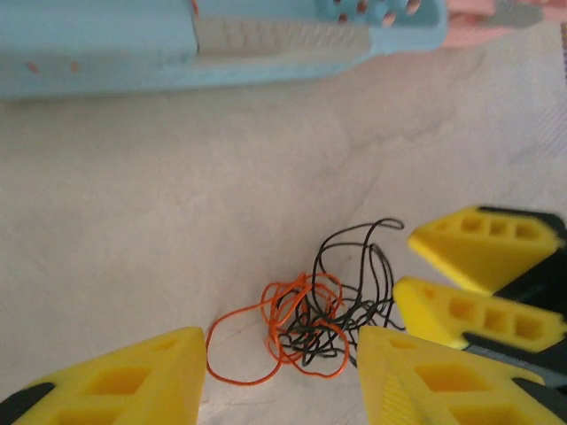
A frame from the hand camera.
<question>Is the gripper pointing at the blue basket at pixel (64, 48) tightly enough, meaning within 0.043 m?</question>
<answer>No.</answer>
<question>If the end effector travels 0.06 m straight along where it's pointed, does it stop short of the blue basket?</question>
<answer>No.</answer>
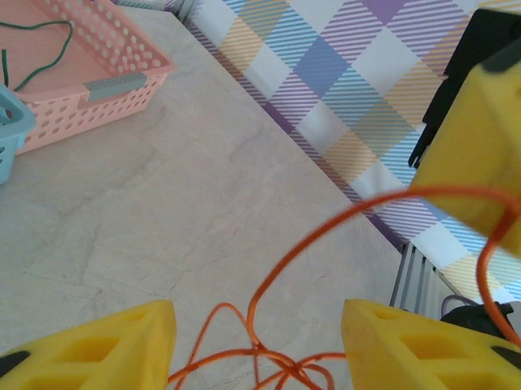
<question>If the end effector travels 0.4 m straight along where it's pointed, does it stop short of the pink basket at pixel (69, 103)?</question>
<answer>No.</answer>
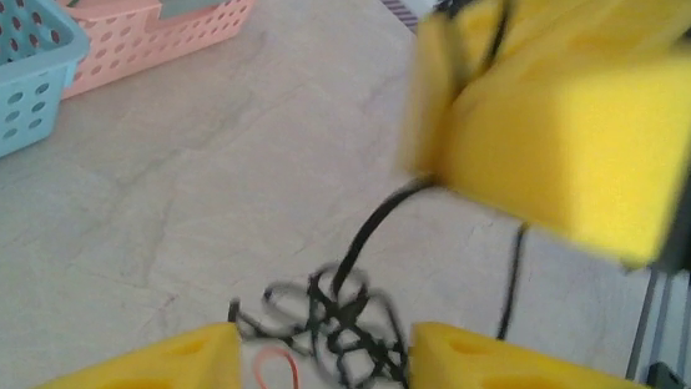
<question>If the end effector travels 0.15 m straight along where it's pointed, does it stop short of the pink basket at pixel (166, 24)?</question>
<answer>Yes.</answer>
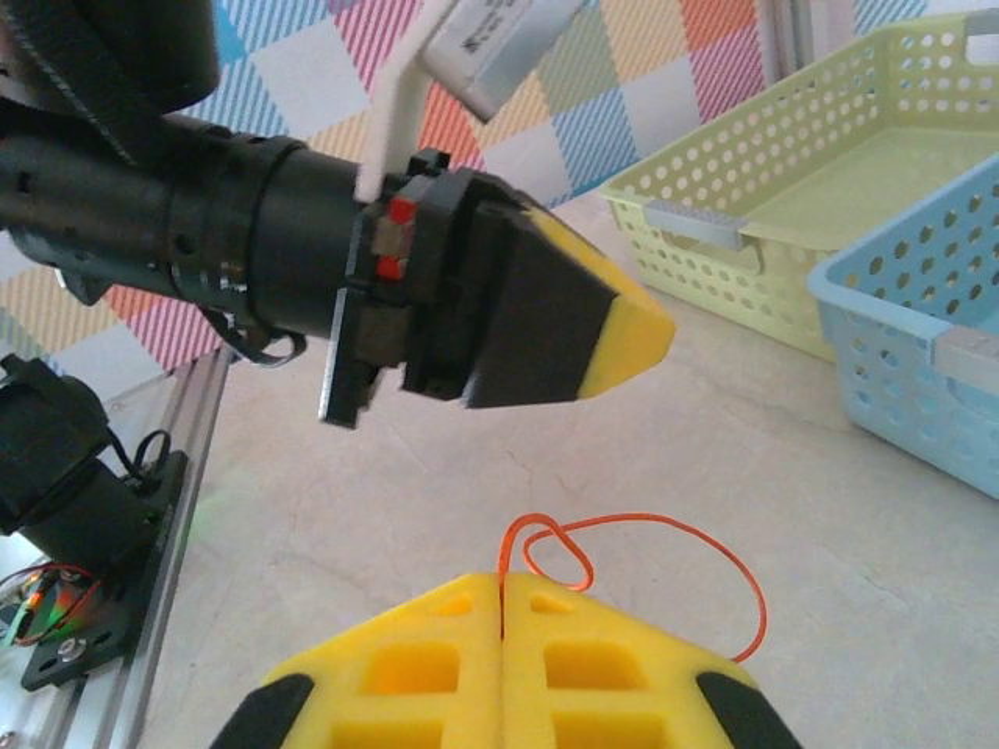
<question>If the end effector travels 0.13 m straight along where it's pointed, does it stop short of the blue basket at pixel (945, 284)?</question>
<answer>Yes.</answer>
